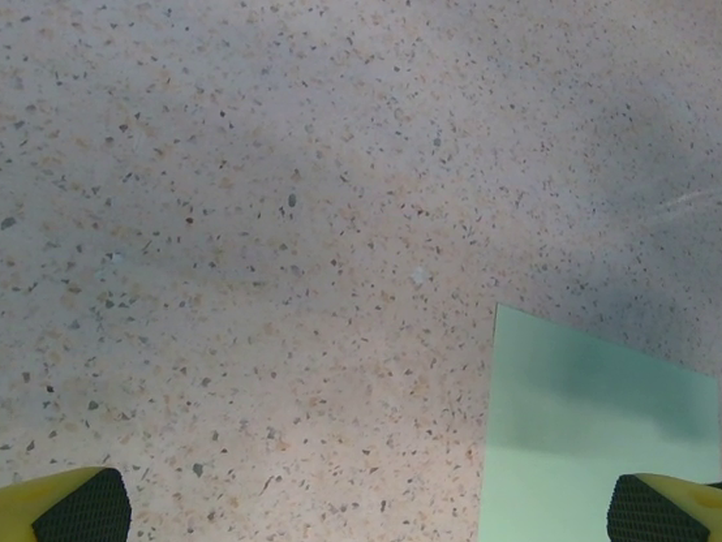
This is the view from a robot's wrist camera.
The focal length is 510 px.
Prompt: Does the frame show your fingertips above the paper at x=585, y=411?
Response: no

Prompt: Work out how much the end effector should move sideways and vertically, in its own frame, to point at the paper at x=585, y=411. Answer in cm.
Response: right by 11.2 cm, down by 9.3 cm

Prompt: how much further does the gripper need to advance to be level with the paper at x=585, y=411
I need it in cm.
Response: 14.4 cm

